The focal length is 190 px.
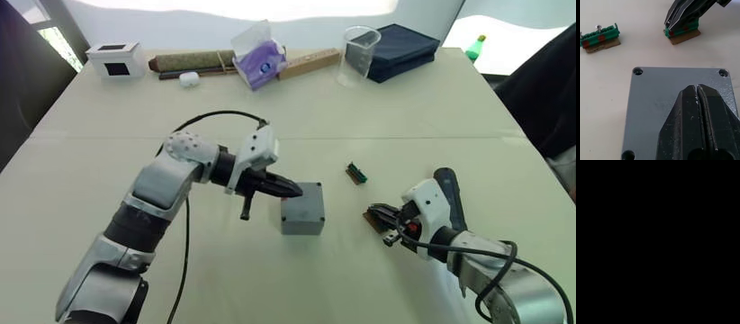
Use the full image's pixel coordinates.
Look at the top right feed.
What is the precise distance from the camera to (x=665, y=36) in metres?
0.255

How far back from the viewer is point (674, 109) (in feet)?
0.246

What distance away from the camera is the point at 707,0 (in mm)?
208

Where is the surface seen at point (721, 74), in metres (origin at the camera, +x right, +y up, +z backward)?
(0.045, 0.004, -0.135)

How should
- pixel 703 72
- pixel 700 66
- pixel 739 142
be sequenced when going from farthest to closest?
1. pixel 700 66
2. pixel 703 72
3. pixel 739 142

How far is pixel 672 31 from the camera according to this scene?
23.8 cm

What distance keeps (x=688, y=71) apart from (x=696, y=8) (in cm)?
10.7

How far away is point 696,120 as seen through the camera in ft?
0.211

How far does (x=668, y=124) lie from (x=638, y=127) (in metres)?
0.060

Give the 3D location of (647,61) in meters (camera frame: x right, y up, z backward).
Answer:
(-0.015, 0.022, -0.231)

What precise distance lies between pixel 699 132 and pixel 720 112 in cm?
1.3

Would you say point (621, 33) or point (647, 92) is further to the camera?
point (621, 33)

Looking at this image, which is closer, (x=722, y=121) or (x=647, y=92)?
(x=722, y=121)

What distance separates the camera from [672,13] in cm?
23.0

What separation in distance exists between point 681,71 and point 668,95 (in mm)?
21

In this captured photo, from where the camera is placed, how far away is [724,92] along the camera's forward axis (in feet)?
0.406

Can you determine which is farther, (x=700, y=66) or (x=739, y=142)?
(x=700, y=66)

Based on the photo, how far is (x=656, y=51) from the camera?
240 mm

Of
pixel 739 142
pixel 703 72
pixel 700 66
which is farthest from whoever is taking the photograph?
pixel 700 66

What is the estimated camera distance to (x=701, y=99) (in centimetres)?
7.7

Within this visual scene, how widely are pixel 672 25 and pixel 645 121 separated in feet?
0.463

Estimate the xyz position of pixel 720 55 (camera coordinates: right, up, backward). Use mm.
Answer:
(76, 31, -233)
